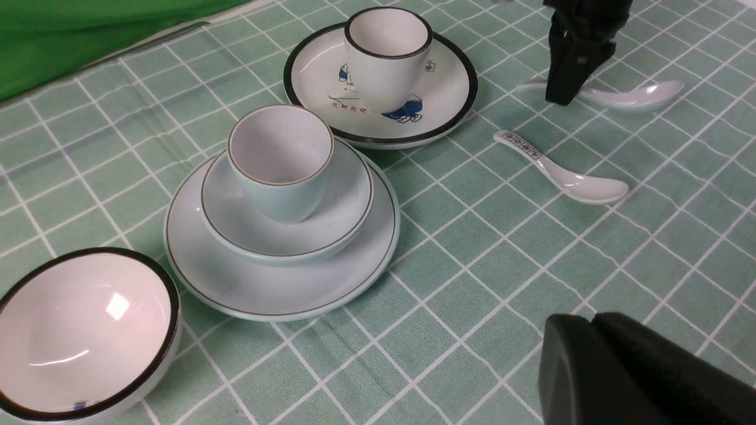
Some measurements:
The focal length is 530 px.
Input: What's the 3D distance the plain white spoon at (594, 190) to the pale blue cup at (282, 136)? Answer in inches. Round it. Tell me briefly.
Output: About 10 inches.
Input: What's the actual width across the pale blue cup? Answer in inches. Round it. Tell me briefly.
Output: Just about 3 inches.
